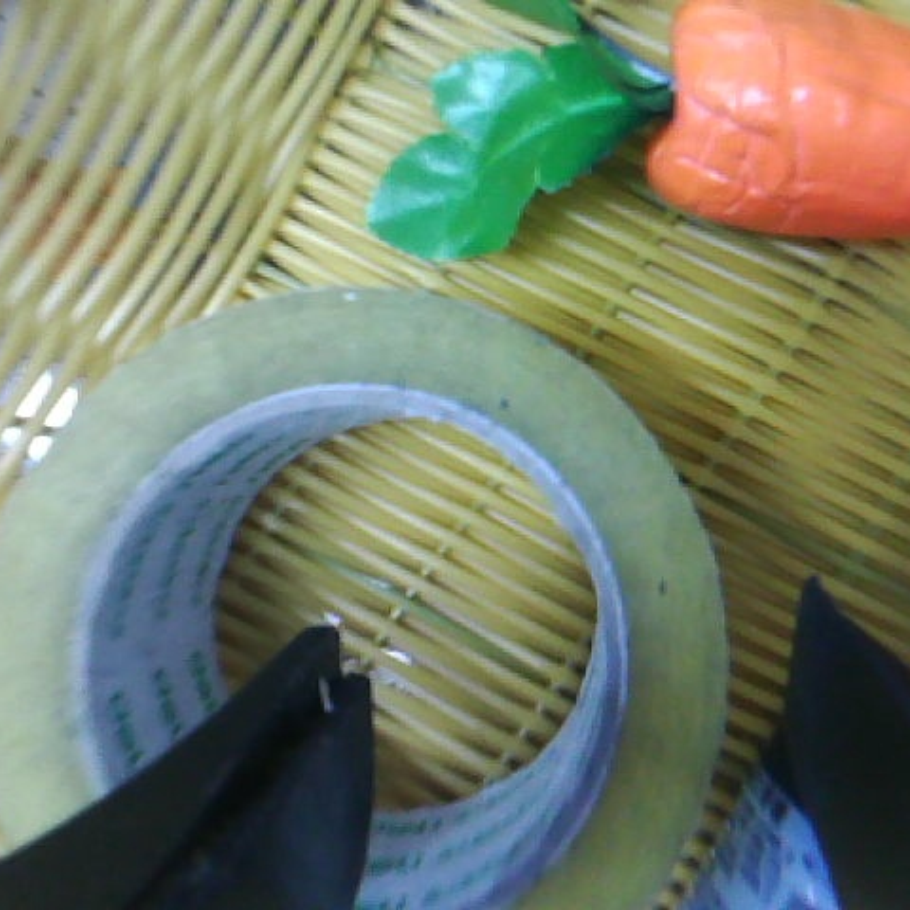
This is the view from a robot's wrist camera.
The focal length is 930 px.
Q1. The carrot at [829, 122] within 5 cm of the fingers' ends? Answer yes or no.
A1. No

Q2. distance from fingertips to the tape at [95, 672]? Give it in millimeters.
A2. 75 mm, roughly.

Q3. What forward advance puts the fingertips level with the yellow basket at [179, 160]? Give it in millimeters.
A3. 82 mm or so.

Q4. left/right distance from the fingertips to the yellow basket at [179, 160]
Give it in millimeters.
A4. That's 73 mm to the left.

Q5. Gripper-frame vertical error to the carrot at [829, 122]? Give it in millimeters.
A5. Move the gripper 64 mm up.

